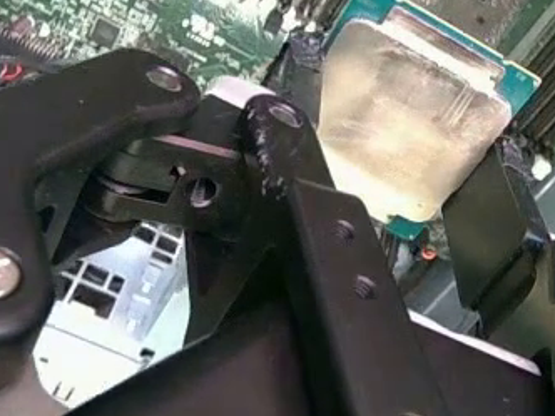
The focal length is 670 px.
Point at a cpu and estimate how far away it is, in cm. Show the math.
Location: (408, 109)
Edges: (323, 64), (478, 161)
Apparent size = √((478 − 323)² + (161 − 64)²) = 183 px
Physical size ≈ 4.1 cm
Distance from the camera = focal length × physical size ÷ apparent size = 670 × 4.1 ÷ 183 = 15.0 cm
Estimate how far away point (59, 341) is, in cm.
30.4
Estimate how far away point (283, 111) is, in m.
0.115
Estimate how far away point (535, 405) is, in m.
0.086
